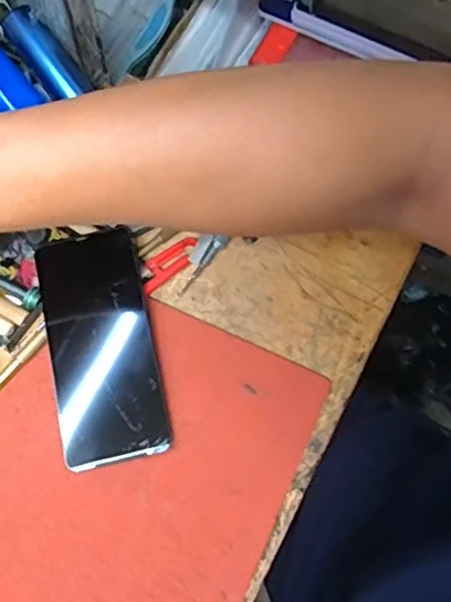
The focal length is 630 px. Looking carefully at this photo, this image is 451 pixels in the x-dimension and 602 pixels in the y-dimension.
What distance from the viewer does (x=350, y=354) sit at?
1.493ft

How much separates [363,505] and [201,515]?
0.808 ft

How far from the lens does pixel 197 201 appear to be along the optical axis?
297 millimetres

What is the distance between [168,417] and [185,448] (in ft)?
0.076

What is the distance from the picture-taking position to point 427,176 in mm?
267

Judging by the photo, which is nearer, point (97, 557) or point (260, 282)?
point (97, 557)

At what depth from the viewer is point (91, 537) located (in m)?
0.409

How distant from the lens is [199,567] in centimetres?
40.4

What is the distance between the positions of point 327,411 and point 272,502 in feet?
0.234

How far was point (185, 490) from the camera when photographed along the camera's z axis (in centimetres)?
41.9

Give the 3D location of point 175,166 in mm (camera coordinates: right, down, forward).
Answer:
(-23, -63, 289)

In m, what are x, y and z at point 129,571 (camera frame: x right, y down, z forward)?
(-0.060, 0.166, 0.404)

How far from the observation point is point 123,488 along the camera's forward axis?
416 mm

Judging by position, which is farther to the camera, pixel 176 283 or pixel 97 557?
pixel 176 283

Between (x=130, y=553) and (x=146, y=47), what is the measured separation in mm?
489

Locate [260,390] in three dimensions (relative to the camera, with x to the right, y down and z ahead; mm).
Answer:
(24, 60, 443)

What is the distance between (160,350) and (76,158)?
0.184m

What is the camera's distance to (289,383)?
1.459 ft

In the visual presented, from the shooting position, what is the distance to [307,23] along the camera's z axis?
0.560 m

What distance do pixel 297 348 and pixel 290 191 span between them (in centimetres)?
19.1

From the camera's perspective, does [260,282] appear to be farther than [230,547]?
Yes
